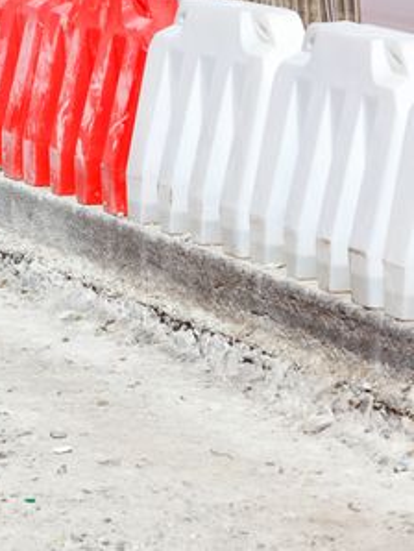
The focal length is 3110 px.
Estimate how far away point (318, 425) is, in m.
9.923
